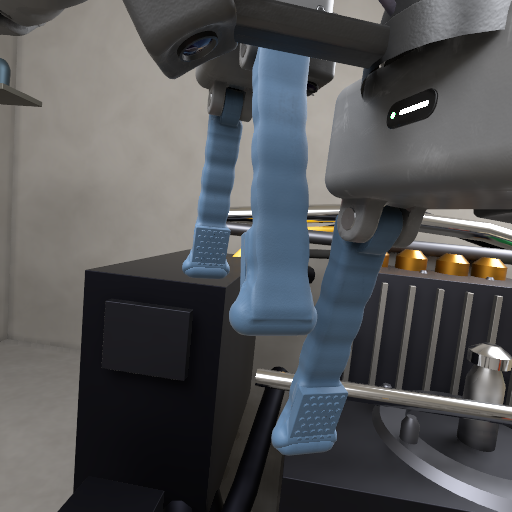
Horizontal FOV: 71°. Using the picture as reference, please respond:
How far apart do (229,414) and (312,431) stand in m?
0.972

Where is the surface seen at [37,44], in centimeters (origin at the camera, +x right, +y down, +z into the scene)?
(-141.8, -137.3, 231.4)

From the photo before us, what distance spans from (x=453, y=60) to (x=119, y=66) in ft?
8.585

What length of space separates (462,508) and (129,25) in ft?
8.995

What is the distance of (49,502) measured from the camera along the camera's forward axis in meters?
1.185

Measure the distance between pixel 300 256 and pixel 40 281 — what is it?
2760 millimetres

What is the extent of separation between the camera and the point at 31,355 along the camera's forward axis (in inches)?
90.17

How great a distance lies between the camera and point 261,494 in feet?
4.303

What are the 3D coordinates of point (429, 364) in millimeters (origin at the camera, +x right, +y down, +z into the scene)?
(584, 365, 1200)

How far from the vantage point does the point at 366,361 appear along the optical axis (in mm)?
1247

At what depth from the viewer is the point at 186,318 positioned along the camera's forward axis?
2.586 feet

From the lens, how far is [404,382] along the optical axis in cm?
123.6

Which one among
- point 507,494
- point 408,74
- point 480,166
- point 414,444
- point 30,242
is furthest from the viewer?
point 30,242

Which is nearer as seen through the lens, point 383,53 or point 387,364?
point 383,53

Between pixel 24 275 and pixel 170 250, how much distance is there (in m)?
1.069

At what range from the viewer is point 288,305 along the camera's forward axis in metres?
0.133

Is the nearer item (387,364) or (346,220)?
(346,220)

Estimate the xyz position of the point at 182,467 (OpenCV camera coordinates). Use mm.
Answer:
(-174, 502, 846)

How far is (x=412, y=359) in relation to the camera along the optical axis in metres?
1.226

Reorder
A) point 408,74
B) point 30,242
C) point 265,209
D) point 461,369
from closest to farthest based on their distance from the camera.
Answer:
point 408,74 → point 265,209 → point 461,369 → point 30,242

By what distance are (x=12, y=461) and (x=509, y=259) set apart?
208.8 cm

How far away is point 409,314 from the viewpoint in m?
1.196

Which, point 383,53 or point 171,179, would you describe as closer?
point 383,53
